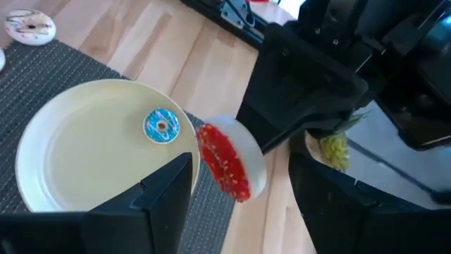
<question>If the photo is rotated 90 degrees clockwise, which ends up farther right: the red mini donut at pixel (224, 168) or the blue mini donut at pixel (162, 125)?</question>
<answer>the blue mini donut</answer>
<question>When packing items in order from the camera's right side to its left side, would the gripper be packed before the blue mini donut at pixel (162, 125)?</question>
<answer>yes</answer>
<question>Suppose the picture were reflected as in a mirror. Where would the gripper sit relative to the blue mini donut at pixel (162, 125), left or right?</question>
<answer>left</answer>
